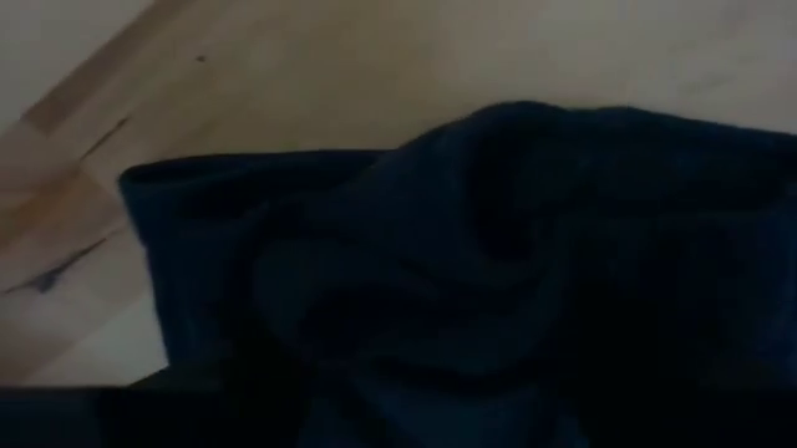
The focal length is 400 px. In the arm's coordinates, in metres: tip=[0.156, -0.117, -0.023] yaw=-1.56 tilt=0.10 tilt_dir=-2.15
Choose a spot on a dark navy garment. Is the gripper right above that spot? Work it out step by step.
Dark navy garment: at (507, 285)
Where the gripper would land: (439, 298)
Offset right in the picture ≈ 0.011 m
Offset up in the picture ≈ 0.016 m
Picture right, in the arm's axes = (cos(yaw), sin(yaw)) = (cos(-1.56), sin(-1.56)) = (0.011, -1.000)
Picture up, in the arm's axes = (-sin(yaw), cos(yaw)) = (1.000, 0.011)
Move = offset right × picture right + offset up × picture up = 0.011 × (0.011, -1.000) + 0.016 × (1.000, 0.011) = (0.016, -0.011) m
New position = tip + move = (0.156, -0.117) + (0.016, -0.011) = (0.172, -0.128) m
Distance to move = √(0.016² + (-0.011)²) = 0.019 m
Lined up (within 0.02 m)? 0.019 < 0.02, so yes
